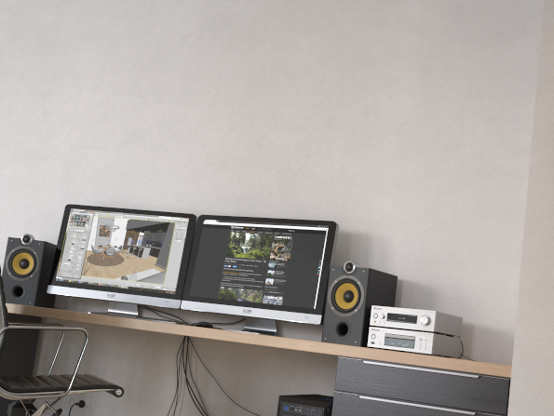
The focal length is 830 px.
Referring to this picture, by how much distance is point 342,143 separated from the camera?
386 centimetres

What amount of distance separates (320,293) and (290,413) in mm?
542

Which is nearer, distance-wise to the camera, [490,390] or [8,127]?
[490,390]

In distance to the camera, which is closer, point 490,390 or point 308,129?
point 490,390

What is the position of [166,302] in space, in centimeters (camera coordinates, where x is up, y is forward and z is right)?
(-45, 386, -52)

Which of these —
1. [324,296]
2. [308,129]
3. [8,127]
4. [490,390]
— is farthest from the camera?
[8,127]

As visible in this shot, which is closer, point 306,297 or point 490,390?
point 490,390

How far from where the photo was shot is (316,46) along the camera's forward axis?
4.01 metres

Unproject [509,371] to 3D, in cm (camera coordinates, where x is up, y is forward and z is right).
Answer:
(-56, 283, 80)

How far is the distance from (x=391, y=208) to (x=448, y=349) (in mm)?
730

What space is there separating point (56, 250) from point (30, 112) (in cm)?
91

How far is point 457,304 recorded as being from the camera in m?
3.52

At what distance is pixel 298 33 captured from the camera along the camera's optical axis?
406 cm

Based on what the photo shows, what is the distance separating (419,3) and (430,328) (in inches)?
61.6

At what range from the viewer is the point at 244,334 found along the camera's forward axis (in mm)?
3206

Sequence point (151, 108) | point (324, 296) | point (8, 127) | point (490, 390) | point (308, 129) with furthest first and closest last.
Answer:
1. point (8, 127)
2. point (151, 108)
3. point (308, 129)
4. point (324, 296)
5. point (490, 390)

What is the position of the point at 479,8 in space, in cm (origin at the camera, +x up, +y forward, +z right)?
(89, 375, 91)

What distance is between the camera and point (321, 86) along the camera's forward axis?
3.96m

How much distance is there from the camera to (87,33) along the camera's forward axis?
4.53 meters

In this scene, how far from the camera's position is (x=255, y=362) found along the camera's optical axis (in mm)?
3799

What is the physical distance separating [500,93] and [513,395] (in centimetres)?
142

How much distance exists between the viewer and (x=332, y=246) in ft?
11.8

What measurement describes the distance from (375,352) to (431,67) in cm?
144
